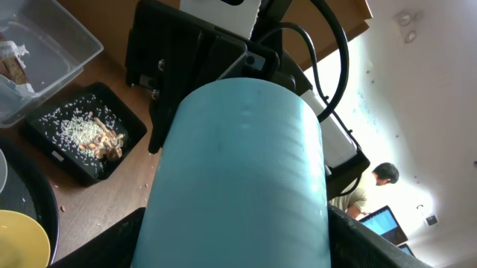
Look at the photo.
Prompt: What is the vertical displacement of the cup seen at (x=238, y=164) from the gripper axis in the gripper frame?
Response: Up by 1.2 inches.

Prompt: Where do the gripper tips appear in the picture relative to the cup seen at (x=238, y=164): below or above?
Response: Below.

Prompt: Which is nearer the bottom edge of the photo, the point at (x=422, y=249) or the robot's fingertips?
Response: The point at (x=422, y=249).

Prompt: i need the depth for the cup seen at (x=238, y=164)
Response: Approx. 3.0 inches.

